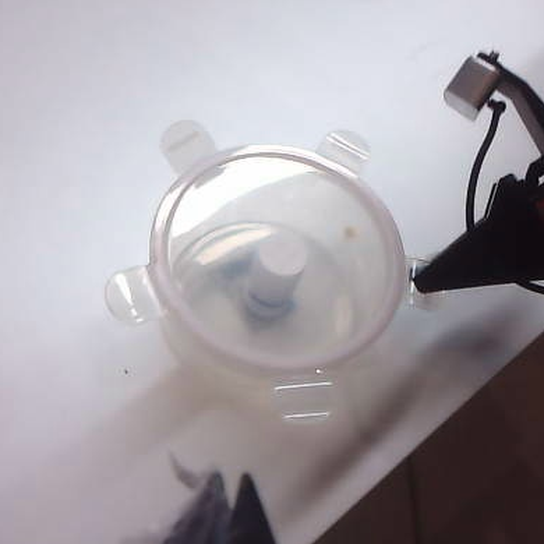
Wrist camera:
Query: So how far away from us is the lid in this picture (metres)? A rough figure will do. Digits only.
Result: 0.40
